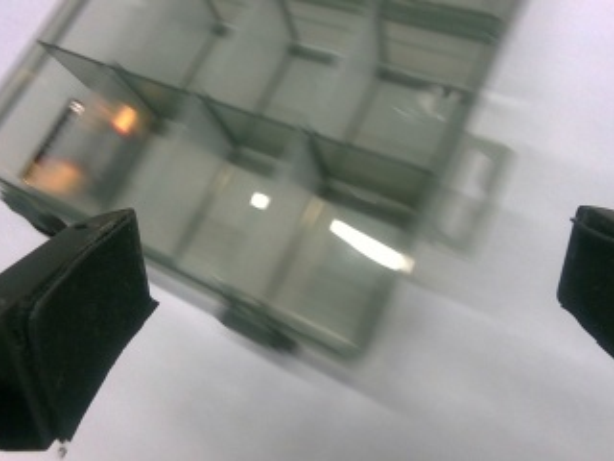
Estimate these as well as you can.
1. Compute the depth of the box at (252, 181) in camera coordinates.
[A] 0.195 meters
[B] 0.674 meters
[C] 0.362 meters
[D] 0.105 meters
A
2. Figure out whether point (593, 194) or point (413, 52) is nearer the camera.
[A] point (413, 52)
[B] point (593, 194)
B
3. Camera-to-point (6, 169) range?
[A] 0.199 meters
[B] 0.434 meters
A
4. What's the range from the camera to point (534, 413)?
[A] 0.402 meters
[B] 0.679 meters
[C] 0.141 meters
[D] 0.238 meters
C
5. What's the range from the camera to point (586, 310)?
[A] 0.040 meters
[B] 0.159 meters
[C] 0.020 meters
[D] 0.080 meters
D
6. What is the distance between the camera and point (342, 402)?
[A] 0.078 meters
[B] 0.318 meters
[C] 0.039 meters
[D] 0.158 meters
D
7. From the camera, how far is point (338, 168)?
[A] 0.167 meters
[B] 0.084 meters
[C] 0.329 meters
A
